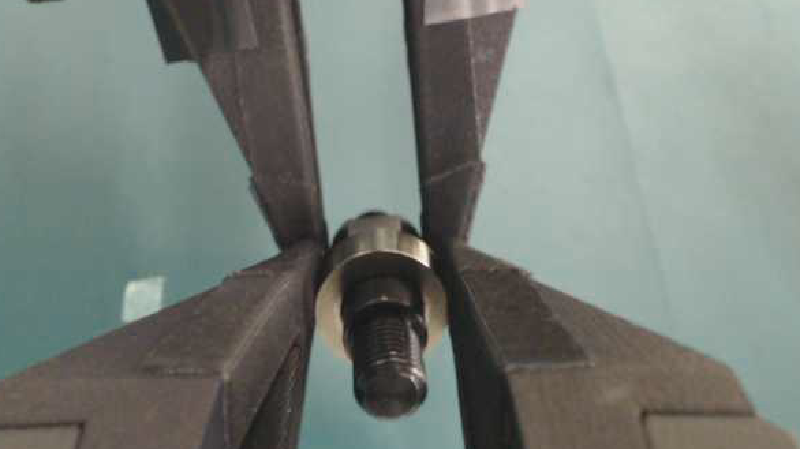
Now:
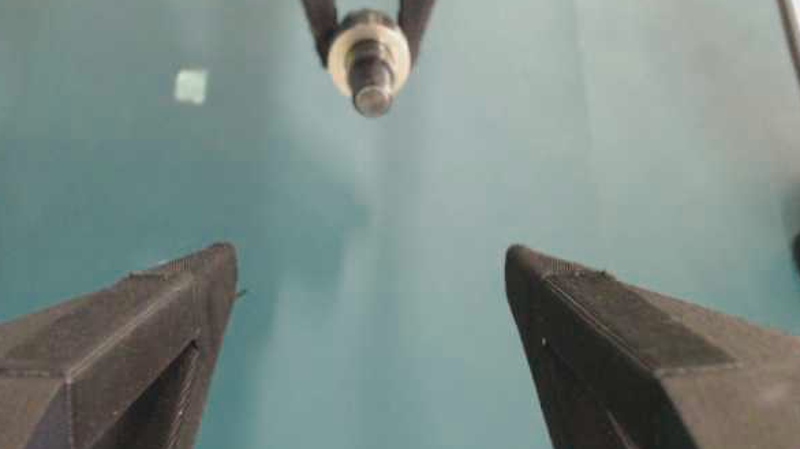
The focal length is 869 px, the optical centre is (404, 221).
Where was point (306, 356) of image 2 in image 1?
out of view
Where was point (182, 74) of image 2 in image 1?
[131, 286]
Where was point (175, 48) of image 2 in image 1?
[122, 252]
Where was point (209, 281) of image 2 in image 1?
on the gripper
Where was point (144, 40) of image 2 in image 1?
[80, 245]
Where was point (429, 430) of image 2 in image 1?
out of view
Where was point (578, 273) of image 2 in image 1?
on the gripper
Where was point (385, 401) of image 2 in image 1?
out of view
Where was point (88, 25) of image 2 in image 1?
[7, 233]
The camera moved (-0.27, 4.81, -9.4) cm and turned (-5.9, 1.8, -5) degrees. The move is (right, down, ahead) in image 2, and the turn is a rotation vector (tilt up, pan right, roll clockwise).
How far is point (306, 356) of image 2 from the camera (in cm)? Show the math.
Match in image 1: out of view, so can't triangulate
Estimated depth ≈ 33.2 cm
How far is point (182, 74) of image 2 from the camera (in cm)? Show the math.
Match in image 1: (131, 286)
Lens distortion: small
Corrected for the turn = (131, 286) rotated by (5.9, -1.8, 5) degrees = (100, 171)
Shift in y = 171 − 74 = 97 px
Pixels from centre = 171 − 221 = -50 px
Depth = (focal length × move down − pixels from centre × move ahead) ÷ shift = (869 × 4.81 − (-50) × (-9.4)) ÷ 97 = (4179.89 − 470) ÷ 97 = 3709.89 ÷ 97 = 38.2 cm
